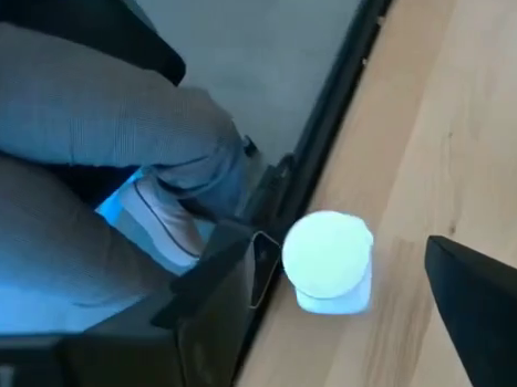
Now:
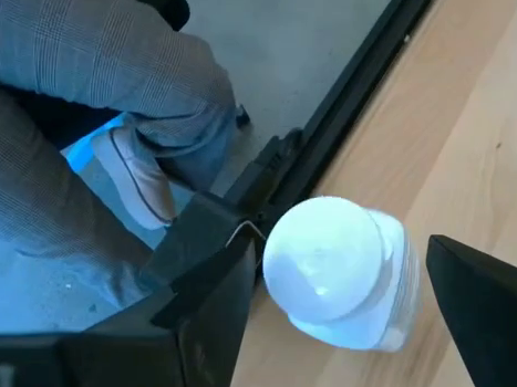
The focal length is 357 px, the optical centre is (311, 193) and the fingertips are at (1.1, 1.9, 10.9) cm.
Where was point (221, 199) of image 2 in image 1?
[238, 218]
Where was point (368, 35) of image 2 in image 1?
[332, 67]
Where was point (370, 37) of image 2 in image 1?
[334, 68]
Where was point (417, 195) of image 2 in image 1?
[392, 187]
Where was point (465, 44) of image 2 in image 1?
[412, 57]
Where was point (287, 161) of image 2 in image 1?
[284, 181]
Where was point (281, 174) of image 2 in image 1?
[282, 192]
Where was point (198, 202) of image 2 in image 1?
[220, 224]
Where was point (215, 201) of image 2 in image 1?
[233, 221]
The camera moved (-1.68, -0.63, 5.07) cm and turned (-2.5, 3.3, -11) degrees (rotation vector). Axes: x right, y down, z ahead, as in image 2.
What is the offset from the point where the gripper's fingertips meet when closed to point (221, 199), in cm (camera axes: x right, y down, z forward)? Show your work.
In image 1: (238, 218)
Lens distortion: small
Corrected for the turn = (238, 218) rotated by (2.5, -3.3, 11) degrees = (215, 186)
Parallax in y = 186 − 199 = -13 px
Pixels from centre = 186 − 193 = -7 px
Depth = (focal length × move down − pixels from centre × move ahead) ÷ parallax = (357 × (-0.63) − (-7) × 5.07) ÷ (-13) = (-224.91 − (-35.49)) ÷ (-13) = -189.42 ÷ (-13) = 14.6 cm
Right of the camera = (x − centre x) × depth ÷ focal length = (221 − 311) × 14.6 ÷ 357 = -3.7 cm
Down from the camera = (y − centre y) × depth ÷ focal length = (199 − 193) × 14.6 ÷ 357 = 0.2 cm
From the fingertips = (right, down, depth) − fingertips = (-3.7, 0.2, 14.6) − (1.1, 1.9, 10.9) = (-4.8, -1.7, 3.7) cm
If I closed now, would that point be between the fingertips? no
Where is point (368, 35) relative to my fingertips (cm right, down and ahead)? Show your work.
In image 1: (332, 67)
Lens distortion: small
Corrected for the turn = (332, 67) rotated by (2.5, -3.3, 11) degrees = (337, 54)
Parallax in x = 337 − 368 = -31 px
Pixels from centre = 337 − 311 = 26 px
Depth = (focal length × move right − pixels from centre × move ahead) ÷ parallax = (357 × (-1.68) − 26 × 5.07) ÷ (-31) = (-599.76 − 131.82) ÷ (-31) = -731.58 ÷ (-31) = 23.6 cm
Right of the camera = (x − centre x) × depth ÷ focal length = (368 − 311) × 23.6 ÷ 357 = 3.8 cm
Down from the camera = (y − centre y) × depth ÷ focal length = (35 − 193) × 23.6 ÷ 357 = -10.4 cm
From the fingertips = (right, down, depth) − fingertips = (3.8, -10.4, 23.6) − (1.1, 1.9, 10.9) = (2.7, -12.3, 12.7) cm
If I closed now, would that point be between the fingertips? no
